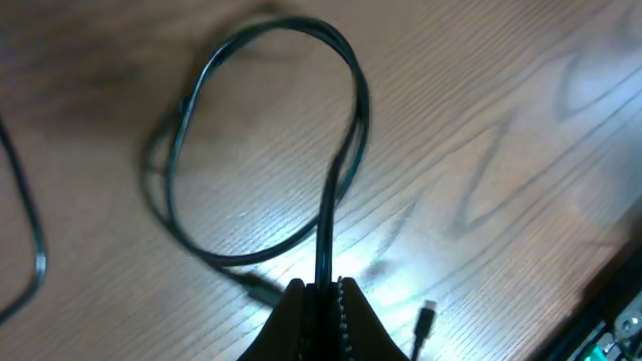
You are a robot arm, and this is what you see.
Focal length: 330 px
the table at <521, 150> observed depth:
27 cm
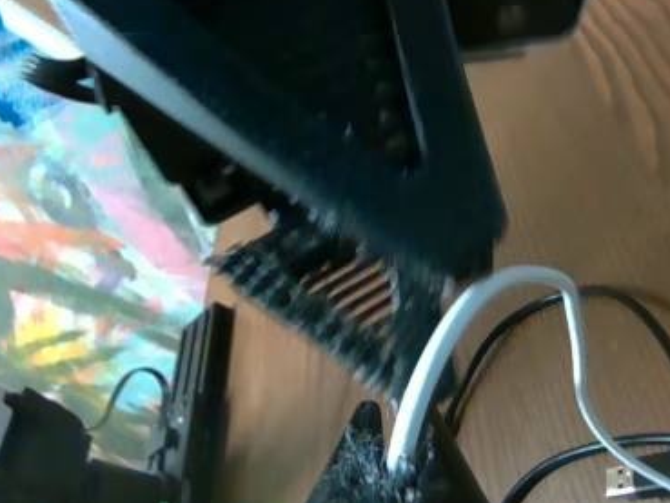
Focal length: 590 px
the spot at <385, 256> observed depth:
8 cm
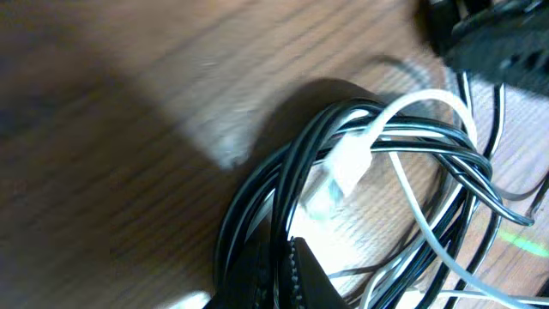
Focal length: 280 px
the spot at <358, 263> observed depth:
13 cm
